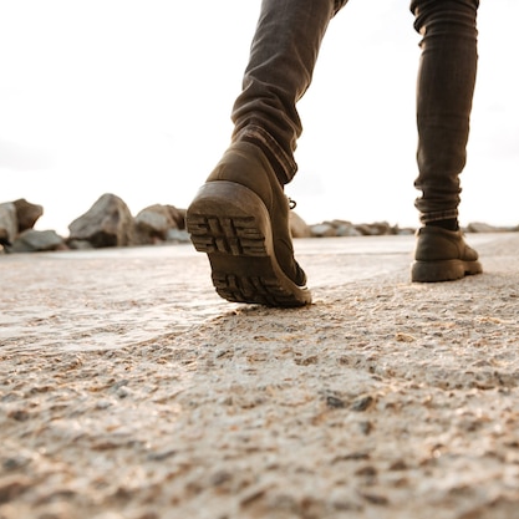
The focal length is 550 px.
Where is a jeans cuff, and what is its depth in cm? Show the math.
Location: (270, 151)
Endpoints: (244, 126), (294, 176)
Span in the image = sqrt((294 - 244)**2 + (176 - 126)**2) = 71 px
True span ~ 10.6 cm
Depth = focal length * true span / span in the image = 550 * 10.6 / 71 = 82.1 cm
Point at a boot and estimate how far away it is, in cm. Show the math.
Location: (247, 232)
Endpoints: (225, 152), (269, 305)
Span in the image = sqrt((269 - 225)**2 + (305 - 152)**2) = 159 px
True span ~ 22.2 cm
Depth = focal length * true span / span in the image = 550 * 22.2 / 159 = 76.8 cm
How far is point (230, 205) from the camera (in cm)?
72.8
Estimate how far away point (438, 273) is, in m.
1.125
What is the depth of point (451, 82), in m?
1.071
